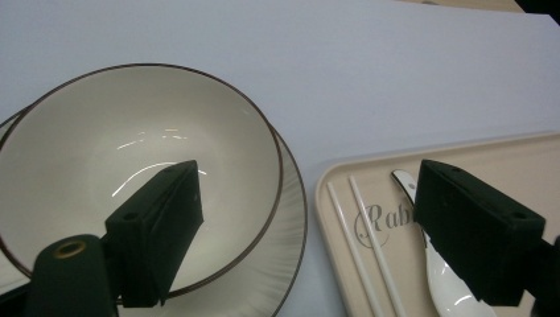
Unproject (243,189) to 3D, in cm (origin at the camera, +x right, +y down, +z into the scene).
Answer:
(-2.2, 1.9, 17.3)

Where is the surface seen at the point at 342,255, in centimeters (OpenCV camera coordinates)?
(4.4, 6.8, 20.2)

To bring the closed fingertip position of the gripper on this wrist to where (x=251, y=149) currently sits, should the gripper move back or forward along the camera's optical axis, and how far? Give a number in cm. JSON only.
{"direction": "forward", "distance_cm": 4.8}

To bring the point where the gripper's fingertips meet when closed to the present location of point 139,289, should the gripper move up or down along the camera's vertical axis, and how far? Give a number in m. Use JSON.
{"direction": "down", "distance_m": 0.023}

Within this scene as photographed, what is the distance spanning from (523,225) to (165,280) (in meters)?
0.08

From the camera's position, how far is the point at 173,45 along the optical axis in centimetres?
25.6

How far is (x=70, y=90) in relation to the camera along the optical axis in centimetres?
13.3

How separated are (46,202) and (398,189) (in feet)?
0.77

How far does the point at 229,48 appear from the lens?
27.2cm

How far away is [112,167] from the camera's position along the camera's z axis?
178 mm

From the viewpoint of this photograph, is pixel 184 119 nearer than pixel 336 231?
Yes

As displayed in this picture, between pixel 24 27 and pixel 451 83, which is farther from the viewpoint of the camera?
pixel 451 83

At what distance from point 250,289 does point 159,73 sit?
0.13 meters

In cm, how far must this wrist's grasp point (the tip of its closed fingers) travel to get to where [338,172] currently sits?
12.3

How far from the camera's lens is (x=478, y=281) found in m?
0.07

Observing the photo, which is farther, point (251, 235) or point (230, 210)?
point (230, 210)

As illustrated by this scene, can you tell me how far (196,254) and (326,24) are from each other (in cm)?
28.5

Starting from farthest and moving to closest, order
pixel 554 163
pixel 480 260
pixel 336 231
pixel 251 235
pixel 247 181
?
pixel 554 163 > pixel 336 231 > pixel 247 181 > pixel 251 235 > pixel 480 260

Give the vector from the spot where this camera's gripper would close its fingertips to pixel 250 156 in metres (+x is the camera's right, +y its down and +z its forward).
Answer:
(-0.027, -0.009, 0.050)

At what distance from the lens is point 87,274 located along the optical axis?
54 millimetres

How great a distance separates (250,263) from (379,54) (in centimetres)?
27.5

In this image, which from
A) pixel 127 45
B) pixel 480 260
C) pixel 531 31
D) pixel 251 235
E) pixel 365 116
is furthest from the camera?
pixel 531 31

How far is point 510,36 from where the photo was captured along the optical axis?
0.45 meters

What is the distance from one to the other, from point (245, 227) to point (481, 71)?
1.282ft

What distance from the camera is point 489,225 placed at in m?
0.07

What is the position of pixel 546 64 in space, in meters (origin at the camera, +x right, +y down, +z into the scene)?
(0.403, -0.143, 0.432)

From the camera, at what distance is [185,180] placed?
85 mm
